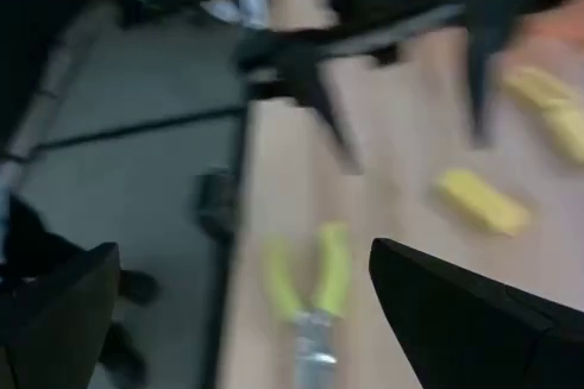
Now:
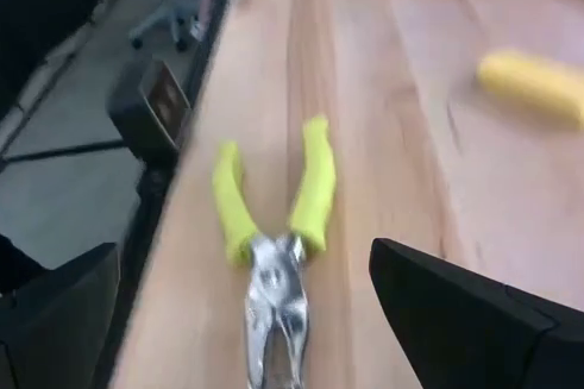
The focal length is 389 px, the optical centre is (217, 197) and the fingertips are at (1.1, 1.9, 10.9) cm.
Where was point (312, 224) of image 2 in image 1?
[334, 305]
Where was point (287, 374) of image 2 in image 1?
out of view
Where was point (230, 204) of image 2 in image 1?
[278, 287]
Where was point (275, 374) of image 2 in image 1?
out of view
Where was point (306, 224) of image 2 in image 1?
[330, 305]
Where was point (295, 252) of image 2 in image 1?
[323, 323]
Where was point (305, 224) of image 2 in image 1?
[329, 305]
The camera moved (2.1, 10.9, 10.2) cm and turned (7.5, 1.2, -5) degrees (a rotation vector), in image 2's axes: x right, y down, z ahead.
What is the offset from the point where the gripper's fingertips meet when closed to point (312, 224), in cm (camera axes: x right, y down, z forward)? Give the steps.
Match in image 1: (334, 305)
Lens distortion: small
With the camera's turn undone = (334, 305) rotated by (-7.5, -1.2, 5) degrees = (318, 371)
Shift in y = 371 − 224 = 147 px
Pixels from centre = 371 − 197 = 174 px
Depth = (focal length × move down − pixels from centre × move ahead) / shift = (389 × 10.9 − 174 × 10.2) / 147 = (4240.1 − 1774.8) / 147 = 2465.3 / 147 = 16.8 cm
Right of the camera = (x − centre x) × depth / focal length = (312 − 217) × 16.8 / 389 = 4.1 cm
Down from the camera = (y − centre y) × depth / focal length = (224 − 197) × 16.8 / 389 = 1.2 cm
Offset = (right, down, depth) − fingertips = (4.1, 1.2, 16.8) − (1.1, 1.9, 10.9) = (3.0, -0.7, 5.9) cm
Would closing now pinch that exact spot? no
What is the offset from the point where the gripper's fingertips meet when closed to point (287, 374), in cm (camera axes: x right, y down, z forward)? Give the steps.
Match in image 1: out of view, so can't triangulate
Depth ≈ 13.3 cm
Right of the camera = (x − centre x) × depth / focal length = (287 − 217) × 13.3 / 389 = 2.4 cm
Down from the camera = (y − centre y) × depth / focal length = (374 − 197) × 13.3 / 389 = 6.1 cm
Offset = (right, down, depth) − fingertips = (2.4, 6.1, 13.3) − (1.1, 1.9, 10.9) = (1.3, 4.2, 2.4) cm
Would closing now pinch that exact spot? no
